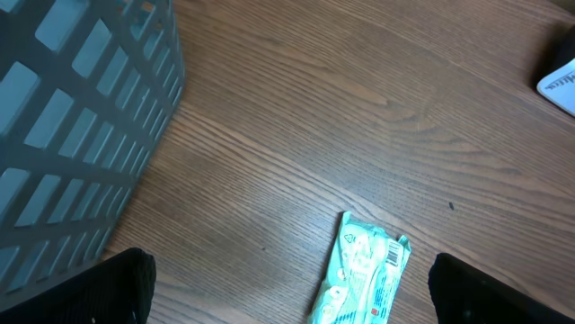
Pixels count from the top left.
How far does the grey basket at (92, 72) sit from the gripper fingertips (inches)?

Approximately 5.2 in.

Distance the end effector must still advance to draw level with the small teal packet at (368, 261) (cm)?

About 14.8 cm.

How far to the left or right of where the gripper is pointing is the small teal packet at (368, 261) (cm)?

Looks like 8.1 cm right.

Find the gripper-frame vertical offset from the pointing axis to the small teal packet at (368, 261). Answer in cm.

You'd move 14.5 cm down.

